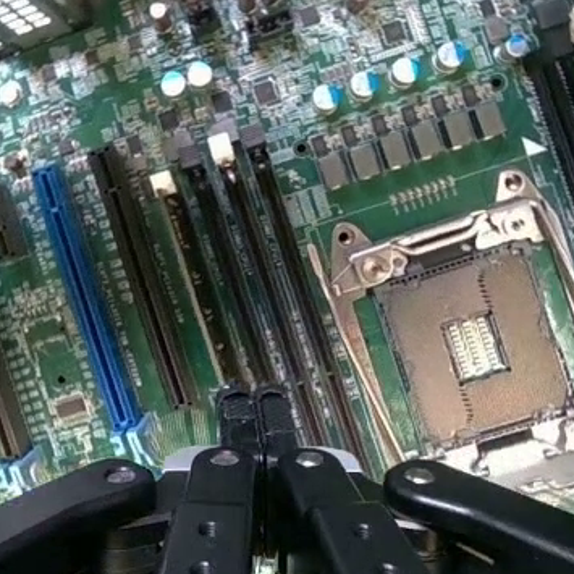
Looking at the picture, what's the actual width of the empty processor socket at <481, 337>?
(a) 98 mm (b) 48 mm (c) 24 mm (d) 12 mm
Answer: (b)
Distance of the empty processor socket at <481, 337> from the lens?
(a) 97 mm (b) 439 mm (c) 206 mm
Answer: (c)
